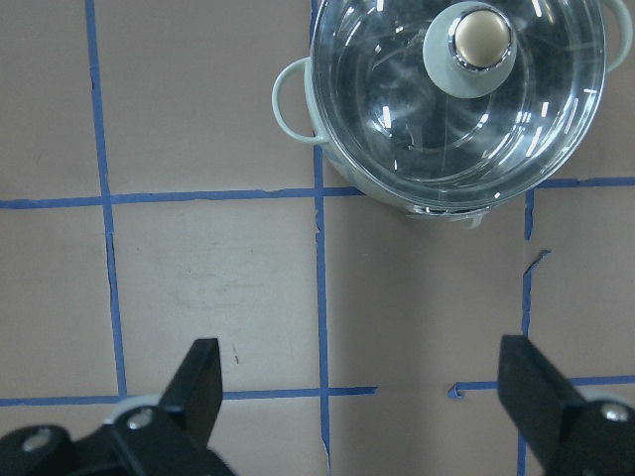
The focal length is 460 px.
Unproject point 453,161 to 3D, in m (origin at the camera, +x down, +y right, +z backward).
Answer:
(-0.072, 0.124, -0.448)

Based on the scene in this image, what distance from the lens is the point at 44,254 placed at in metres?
0.525

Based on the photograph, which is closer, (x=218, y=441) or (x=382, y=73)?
(x=382, y=73)

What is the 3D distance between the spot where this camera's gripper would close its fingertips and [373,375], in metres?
0.414

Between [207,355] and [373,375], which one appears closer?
[207,355]

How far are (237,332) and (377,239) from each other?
7.69 inches

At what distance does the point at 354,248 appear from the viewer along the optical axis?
20.93 inches

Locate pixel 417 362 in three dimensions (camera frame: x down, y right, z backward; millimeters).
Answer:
(150, 108, -550)

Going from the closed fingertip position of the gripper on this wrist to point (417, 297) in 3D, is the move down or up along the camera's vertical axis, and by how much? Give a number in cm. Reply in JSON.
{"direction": "down", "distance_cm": 3.4}

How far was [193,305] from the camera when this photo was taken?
537 millimetres

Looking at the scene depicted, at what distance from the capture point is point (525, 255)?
0.537m

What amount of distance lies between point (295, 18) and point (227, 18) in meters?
0.072

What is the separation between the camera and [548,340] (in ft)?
1.807

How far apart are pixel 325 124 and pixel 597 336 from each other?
1.387ft

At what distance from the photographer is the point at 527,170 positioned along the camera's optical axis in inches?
15.47

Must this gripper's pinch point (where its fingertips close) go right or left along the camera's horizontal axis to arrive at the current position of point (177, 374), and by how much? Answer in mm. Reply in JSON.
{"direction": "left", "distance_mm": 50}

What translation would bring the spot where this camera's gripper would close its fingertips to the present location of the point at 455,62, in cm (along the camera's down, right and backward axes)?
(-15.9, 7.9, -16.3)

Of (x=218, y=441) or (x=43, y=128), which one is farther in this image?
(x=218, y=441)

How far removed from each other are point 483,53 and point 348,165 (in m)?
0.135

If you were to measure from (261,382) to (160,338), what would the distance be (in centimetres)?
12.9

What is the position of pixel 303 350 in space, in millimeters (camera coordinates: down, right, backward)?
(135, -27, -545)

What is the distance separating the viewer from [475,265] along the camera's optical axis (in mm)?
537

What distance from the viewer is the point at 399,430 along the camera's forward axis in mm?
560

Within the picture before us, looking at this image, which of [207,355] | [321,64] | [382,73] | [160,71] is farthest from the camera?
[160,71]

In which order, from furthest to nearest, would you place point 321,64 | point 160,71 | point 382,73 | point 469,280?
1. point 469,280
2. point 160,71
3. point 382,73
4. point 321,64

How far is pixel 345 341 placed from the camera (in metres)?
0.545

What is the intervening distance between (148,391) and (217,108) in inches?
13.33
